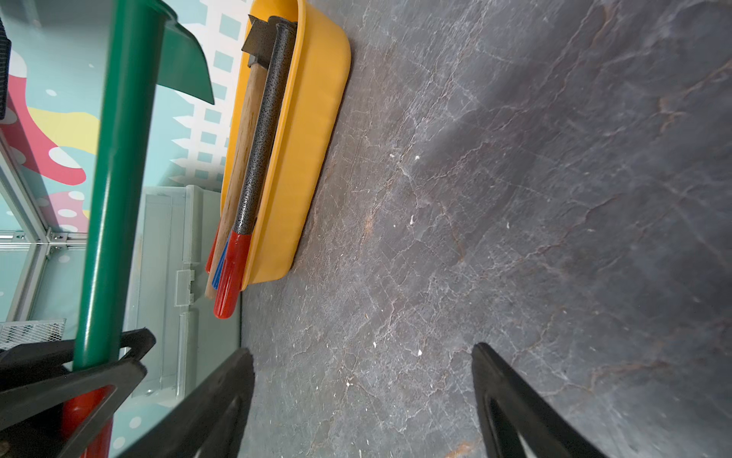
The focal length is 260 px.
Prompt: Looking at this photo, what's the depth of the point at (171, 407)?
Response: 62.9 cm

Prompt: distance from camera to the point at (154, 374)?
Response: 50.8 cm

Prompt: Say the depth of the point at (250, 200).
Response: 30.8 cm

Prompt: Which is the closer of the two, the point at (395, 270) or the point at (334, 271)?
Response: The point at (395, 270)

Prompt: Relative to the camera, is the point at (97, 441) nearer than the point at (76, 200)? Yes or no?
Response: Yes

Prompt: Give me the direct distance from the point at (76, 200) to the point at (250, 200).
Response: 64.3 cm

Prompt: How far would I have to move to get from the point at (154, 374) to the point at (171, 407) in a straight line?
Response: 19.4 cm

